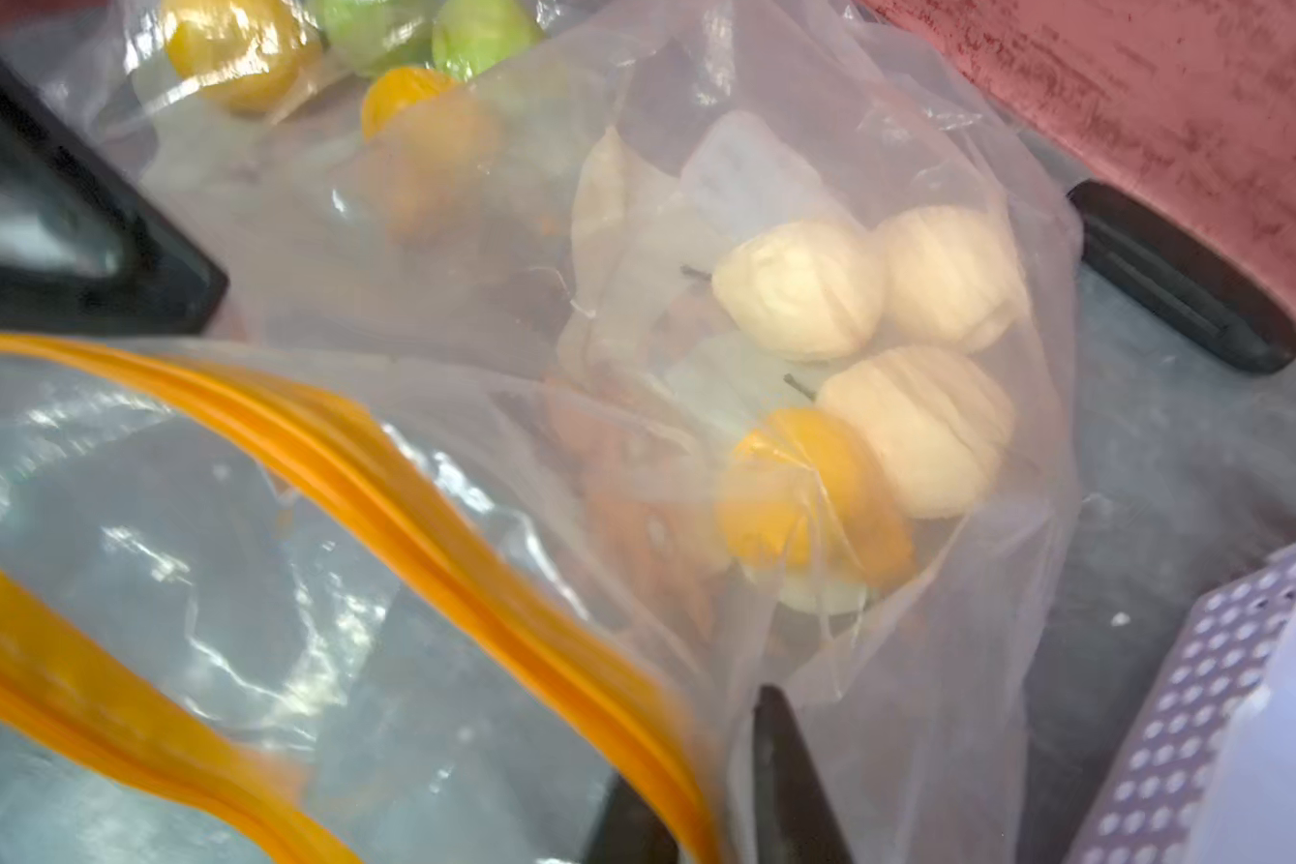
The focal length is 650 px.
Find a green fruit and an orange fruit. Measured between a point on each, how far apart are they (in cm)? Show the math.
Green fruit: at (484, 21), depth ≈ 37.3 cm
Orange fruit: at (238, 42), depth ≈ 35.4 cm
Offset in the image plane ≈ 12.9 cm
Depth offset = 37.3 - 35.4 = 1.9 cm
Distance = √(offset in the image plane² + depth offset²) = √(12.9² + 1.9²) = 13.0 cm
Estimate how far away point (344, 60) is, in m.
0.383
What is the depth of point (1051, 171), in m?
0.499
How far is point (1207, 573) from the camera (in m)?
0.339
